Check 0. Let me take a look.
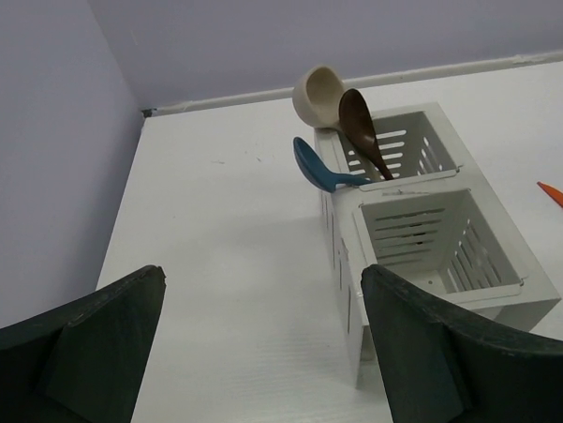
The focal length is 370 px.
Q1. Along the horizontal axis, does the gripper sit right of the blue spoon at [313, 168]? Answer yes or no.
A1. No

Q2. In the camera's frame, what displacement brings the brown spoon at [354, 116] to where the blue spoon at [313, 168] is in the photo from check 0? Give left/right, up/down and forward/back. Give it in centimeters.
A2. Left: 4.0 cm, down: 5.3 cm, back: 6.9 cm

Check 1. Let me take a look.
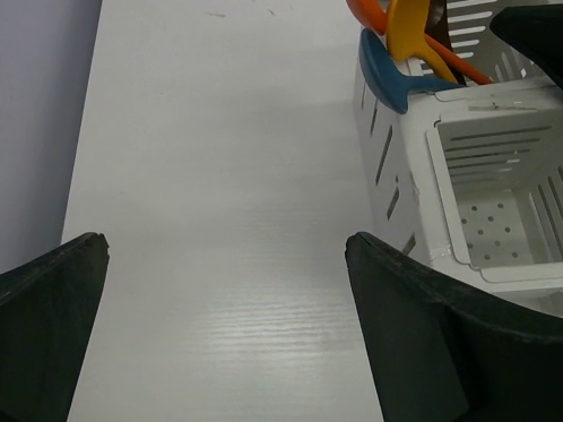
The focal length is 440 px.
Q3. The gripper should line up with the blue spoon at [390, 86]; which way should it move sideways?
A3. Right

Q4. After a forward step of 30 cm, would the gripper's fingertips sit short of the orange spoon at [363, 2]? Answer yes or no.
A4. No

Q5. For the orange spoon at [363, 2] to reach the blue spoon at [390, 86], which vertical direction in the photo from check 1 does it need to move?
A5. Down

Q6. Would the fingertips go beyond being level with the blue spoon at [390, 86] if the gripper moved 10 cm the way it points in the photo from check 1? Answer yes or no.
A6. Yes

